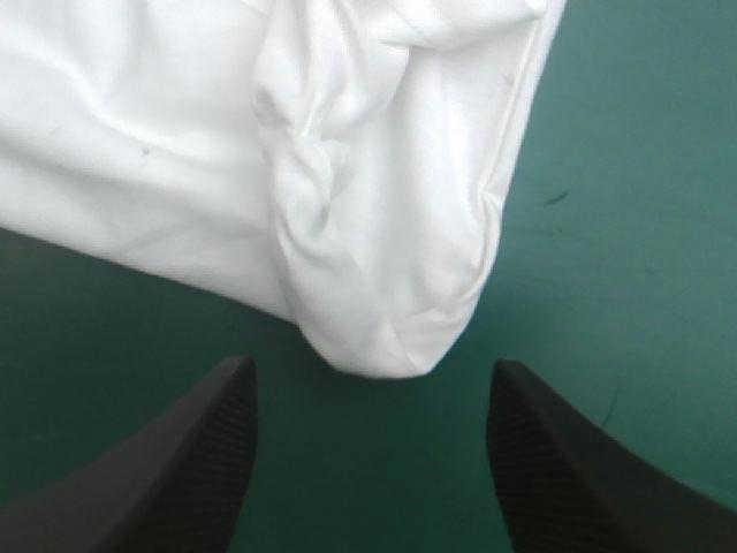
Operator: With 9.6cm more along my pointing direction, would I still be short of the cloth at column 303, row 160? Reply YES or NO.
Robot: NO
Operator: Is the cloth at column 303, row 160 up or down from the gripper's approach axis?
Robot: up
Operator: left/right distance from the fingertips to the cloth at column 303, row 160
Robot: 0.7in left
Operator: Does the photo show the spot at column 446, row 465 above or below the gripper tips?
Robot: below
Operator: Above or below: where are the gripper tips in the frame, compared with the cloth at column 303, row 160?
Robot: below
